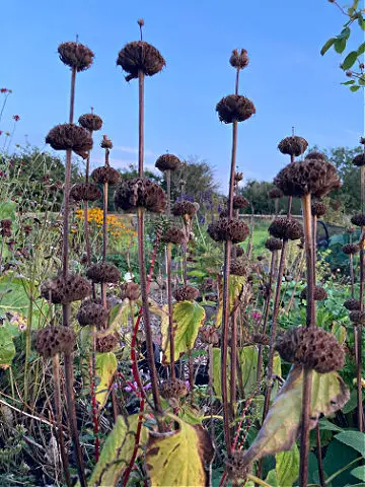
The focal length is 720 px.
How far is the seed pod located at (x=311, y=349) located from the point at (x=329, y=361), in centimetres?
approximately 1.6 centimetres
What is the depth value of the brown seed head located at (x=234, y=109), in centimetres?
approximately 71.6 centimetres
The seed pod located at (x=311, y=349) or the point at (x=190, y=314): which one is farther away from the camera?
the point at (x=190, y=314)
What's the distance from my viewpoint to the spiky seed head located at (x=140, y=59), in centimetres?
approximately 62.9 centimetres
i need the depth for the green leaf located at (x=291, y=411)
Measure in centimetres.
approximately 56.4 centimetres
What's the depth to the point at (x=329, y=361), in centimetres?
approximately 53.4 centimetres
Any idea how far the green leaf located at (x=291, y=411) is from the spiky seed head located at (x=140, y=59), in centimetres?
approximately 32.5 centimetres
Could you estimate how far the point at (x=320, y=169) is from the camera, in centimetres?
approximately 53.4 centimetres
